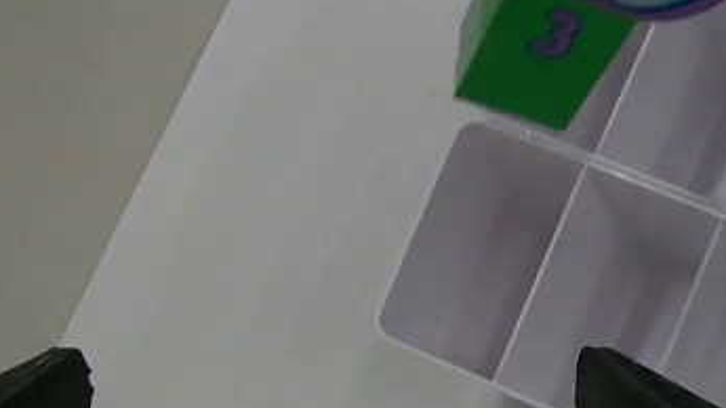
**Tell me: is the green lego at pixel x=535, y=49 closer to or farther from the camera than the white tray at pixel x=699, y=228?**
Closer.

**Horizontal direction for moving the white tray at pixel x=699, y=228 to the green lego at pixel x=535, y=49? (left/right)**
Left.

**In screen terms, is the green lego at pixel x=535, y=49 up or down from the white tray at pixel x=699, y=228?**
Up.

